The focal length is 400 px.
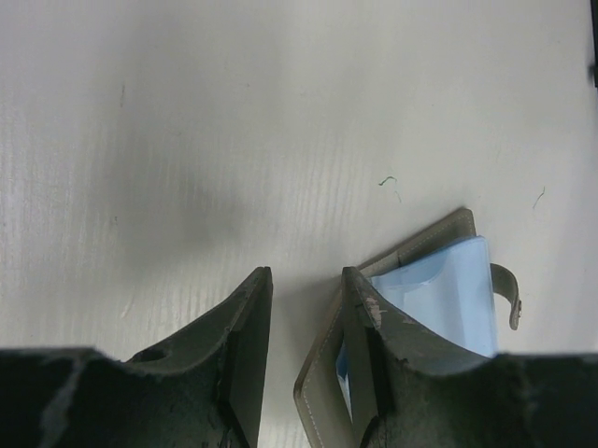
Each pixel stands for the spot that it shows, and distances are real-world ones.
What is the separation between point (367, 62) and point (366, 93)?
1.4cm

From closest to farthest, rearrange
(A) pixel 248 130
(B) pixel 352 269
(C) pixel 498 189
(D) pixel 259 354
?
(D) pixel 259 354
(B) pixel 352 269
(A) pixel 248 130
(C) pixel 498 189

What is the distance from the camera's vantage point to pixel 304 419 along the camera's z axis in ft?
0.646

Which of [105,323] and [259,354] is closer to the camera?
[259,354]

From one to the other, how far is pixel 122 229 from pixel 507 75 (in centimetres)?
21.3

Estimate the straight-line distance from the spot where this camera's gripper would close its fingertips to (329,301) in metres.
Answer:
0.052

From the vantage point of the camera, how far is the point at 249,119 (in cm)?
15.8

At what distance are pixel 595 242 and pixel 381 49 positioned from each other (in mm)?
256

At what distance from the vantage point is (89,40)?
0.129 m

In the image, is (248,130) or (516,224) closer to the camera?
(248,130)

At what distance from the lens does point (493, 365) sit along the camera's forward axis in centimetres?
3.4

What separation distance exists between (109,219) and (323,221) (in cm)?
8.8

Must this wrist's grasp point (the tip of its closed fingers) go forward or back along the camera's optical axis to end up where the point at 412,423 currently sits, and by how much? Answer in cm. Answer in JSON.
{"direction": "back", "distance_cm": 9.5}

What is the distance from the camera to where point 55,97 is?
0.128 meters

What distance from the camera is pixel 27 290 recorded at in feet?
0.444

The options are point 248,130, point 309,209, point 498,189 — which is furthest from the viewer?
point 498,189

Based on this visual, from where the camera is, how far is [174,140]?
0.147m

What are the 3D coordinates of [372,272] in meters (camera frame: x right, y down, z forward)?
(0.037, 0.024, 0.203)

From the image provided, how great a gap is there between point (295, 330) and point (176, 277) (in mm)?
64

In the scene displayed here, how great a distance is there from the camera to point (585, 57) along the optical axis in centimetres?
25.3

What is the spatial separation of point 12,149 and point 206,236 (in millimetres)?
68

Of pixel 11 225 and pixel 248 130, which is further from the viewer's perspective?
pixel 248 130

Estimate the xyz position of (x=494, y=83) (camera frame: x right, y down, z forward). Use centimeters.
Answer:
(10.8, -7.8, 21.9)

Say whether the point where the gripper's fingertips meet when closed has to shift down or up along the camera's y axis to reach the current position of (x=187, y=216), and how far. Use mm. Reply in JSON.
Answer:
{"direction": "up", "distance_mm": 22}

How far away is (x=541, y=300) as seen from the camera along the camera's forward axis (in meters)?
0.291

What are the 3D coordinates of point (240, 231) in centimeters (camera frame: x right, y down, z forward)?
(-2.4, 0.3, 16.7)

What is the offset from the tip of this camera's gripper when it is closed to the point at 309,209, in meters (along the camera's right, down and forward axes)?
(0.002, -0.026, 0.031)
